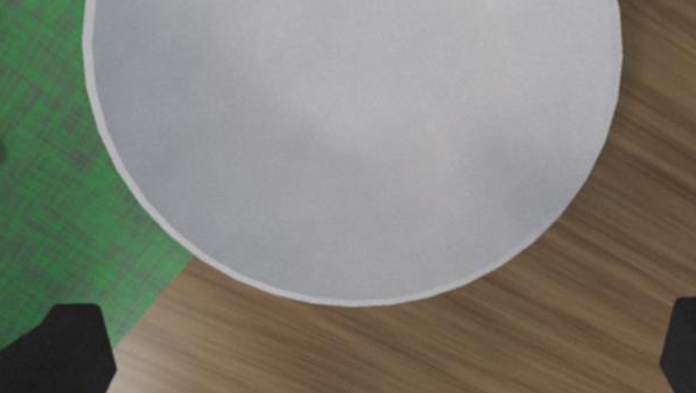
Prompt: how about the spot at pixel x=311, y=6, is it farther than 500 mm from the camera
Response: No.

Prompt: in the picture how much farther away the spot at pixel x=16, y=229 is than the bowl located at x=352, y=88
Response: 42 mm.

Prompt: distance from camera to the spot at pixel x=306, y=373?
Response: 336 mm.

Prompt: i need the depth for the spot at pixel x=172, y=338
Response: 328 mm.

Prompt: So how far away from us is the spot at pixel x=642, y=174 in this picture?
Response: 275 mm.

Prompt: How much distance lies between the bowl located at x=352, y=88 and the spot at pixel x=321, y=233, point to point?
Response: 61 mm.

